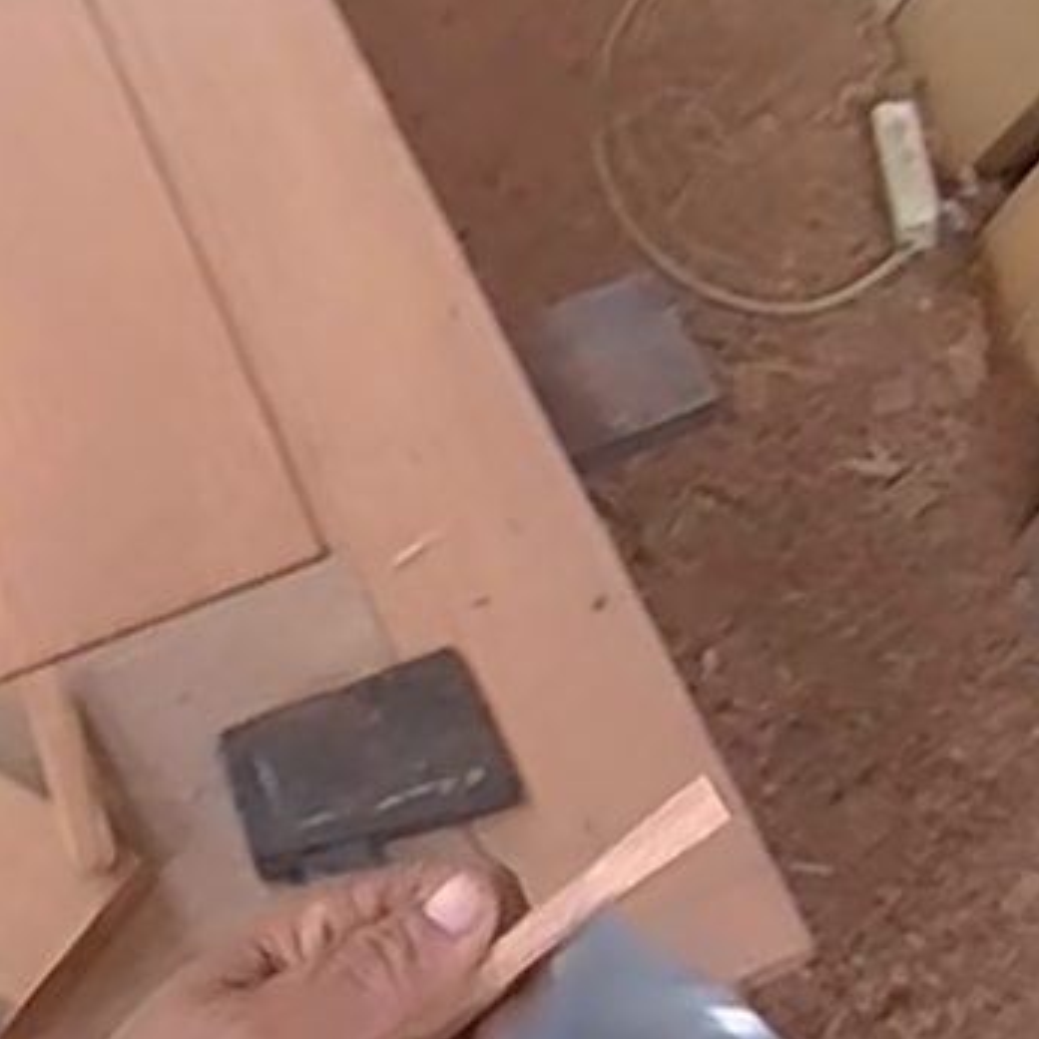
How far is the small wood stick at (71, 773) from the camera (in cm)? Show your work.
Endpoints: (41, 673), (100, 875)
True span ≈ 8.4 cm
Span in the image = √((100 - 41)² + (875 - 673)²) = 210 px
Focal length ≈ 1730 px
Depth = focal length · true span / span in the image = 1730 · 8.4 / 210 = 69.2 cm
